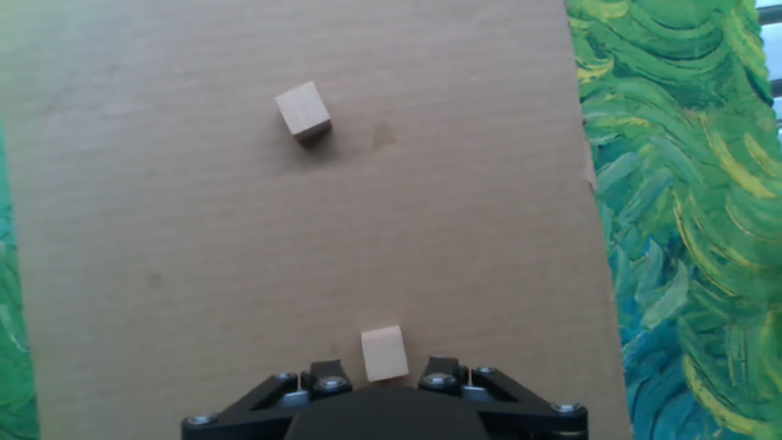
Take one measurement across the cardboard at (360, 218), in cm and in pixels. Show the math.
Physical span ≈ 29.0 cm
Edges: (19, 220), (598, 218)
Span in pixels = √((598 − 19)² + (220 − 218)²) = 579 px
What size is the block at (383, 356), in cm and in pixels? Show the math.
Physical span ≈ 2.4 cm
Edges: (379, 329), (388, 378)
Span in pixels = √((388 − 379)² + (378 − 329)²) = 50 px
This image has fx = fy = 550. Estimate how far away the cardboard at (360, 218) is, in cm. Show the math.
Distance = focal length × physical span / span in pixels = 550 × 29.0 / 579 = 27.5 cm
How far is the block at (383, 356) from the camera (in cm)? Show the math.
Distance = focal length × physical span / span in pixels = 550 × 2.4 / 50 = 26.4 cm
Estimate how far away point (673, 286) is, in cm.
29.1
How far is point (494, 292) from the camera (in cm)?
28.1
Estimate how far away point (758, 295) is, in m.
0.293
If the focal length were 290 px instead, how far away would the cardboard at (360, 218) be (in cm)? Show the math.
Distance = focal length × physical span / span in pixels = 290 × 29.0 / 579 = 14.5 cm
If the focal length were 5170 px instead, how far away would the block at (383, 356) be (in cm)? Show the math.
Distance = focal length × physical span / span in pixels = 5170 × 2.4 / 50 = 248.2 cm
